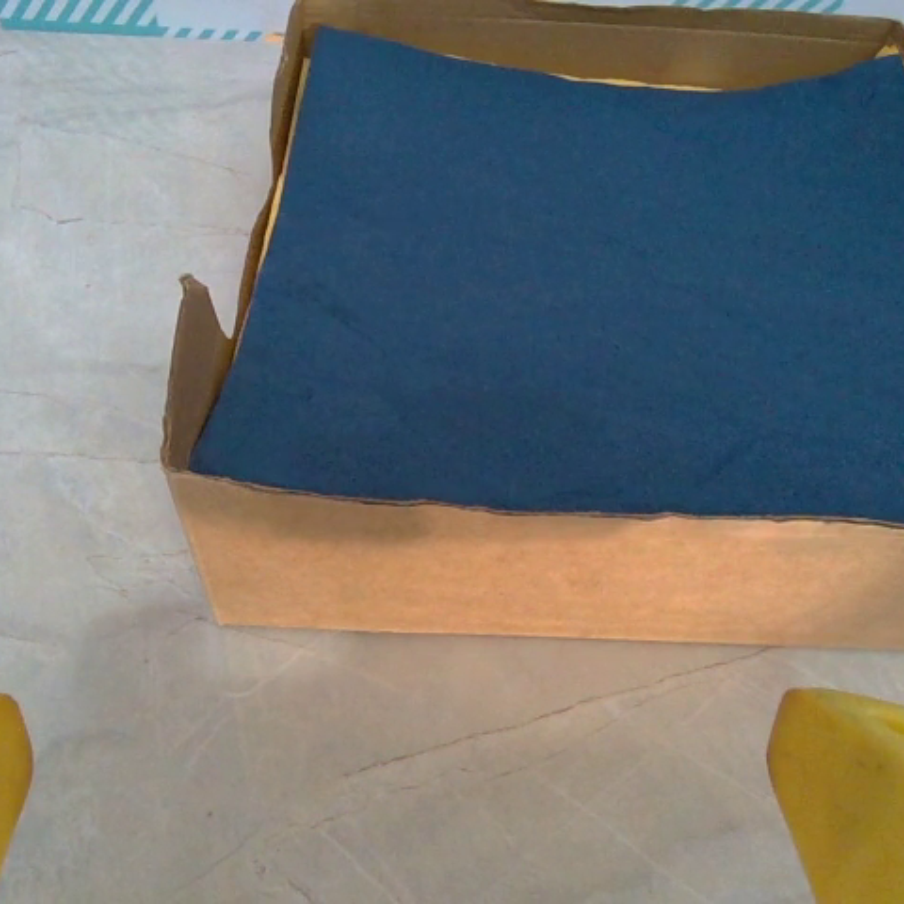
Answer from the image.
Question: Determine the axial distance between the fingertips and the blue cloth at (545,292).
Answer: 0.125 meters more.

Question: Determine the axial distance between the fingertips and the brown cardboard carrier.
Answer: 0.047 meters more.

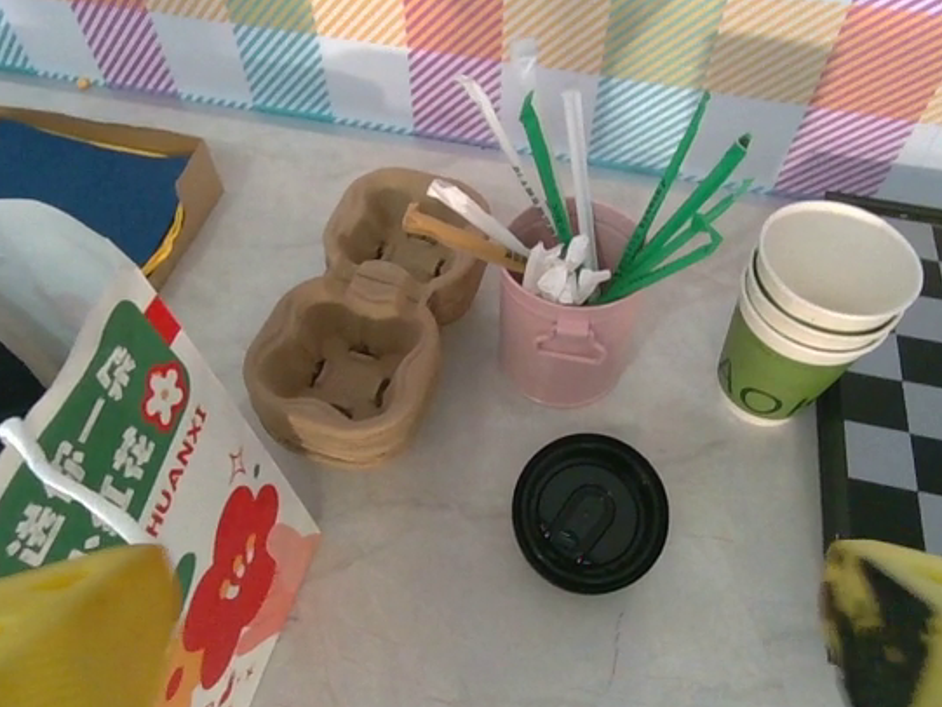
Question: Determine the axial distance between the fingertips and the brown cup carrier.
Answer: 0.324 meters more.

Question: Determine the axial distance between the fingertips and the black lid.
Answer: 0.247 meters more.

